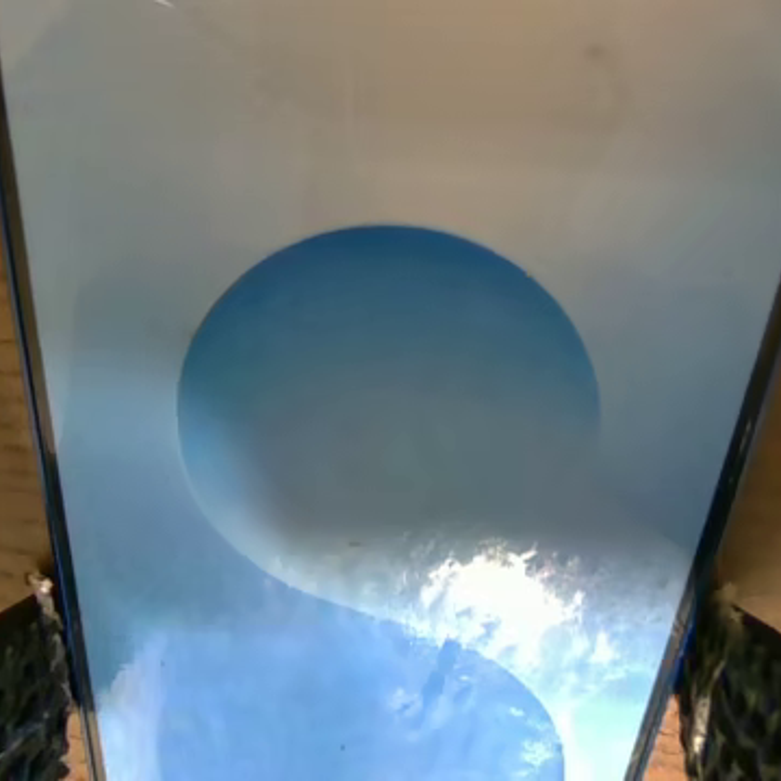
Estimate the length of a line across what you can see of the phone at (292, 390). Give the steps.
Real span ≈ 8.0 cm
Opposite edges: (31, 390), (766, 390)
Apparent span = 766 − 31 = 735 px
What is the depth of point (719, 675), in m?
0.09
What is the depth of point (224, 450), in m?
0.08
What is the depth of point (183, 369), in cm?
7.3
